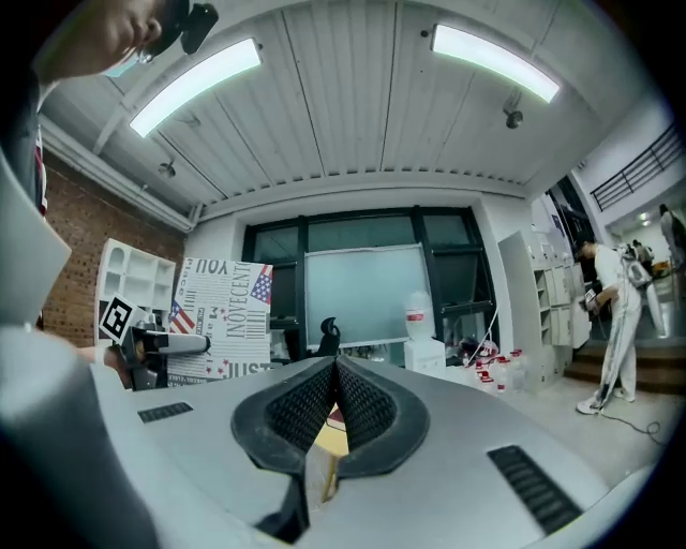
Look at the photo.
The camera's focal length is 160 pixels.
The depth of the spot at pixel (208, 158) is 129.3 cm.
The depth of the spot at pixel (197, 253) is 199.7 cm.
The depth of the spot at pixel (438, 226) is 215.8 cm.
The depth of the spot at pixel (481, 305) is 170.8 cm.
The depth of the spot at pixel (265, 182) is 188.2 cm.
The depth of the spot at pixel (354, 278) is 203.9 cm.
